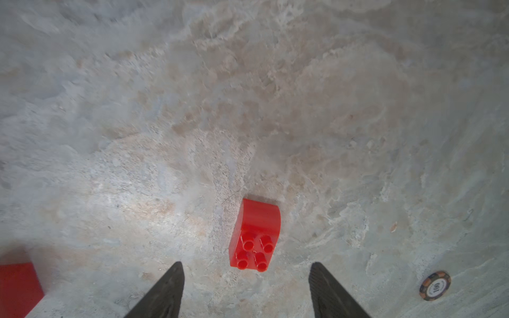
Between the claim that the poker chip @ column 435, row 285 is further left than the red curved brick @ column 254, row 234 and the claim that the red curved brick @ column 254, row 234 is further left than the poker chip @ column 435, row 285, which is correct, the second claim or the first claim?
the second claim

Suppose the robot spins its wrist half a turn around the camera's viewing axis. Would the red curved brick @ column 254, row 234 then appear left or right of the poker chip @ column 435, row 285?
right

Does the red curved brick @ column 254, row 234 fall short of being as far from the camera as the poker chip @ column 435, row 285?
yes

